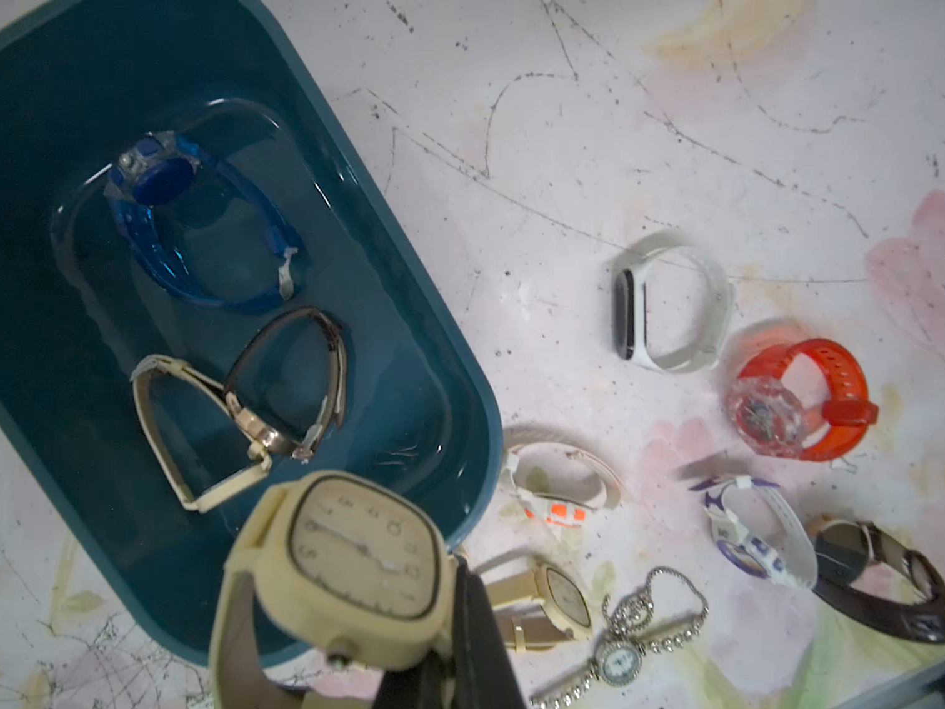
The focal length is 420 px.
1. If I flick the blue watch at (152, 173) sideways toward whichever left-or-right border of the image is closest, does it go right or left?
left
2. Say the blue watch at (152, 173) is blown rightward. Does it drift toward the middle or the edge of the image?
the middle
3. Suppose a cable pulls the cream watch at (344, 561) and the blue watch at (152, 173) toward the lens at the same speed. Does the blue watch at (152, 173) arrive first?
no
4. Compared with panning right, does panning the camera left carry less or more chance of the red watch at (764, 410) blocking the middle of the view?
less
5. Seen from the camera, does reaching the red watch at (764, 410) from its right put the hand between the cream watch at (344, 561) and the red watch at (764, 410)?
no
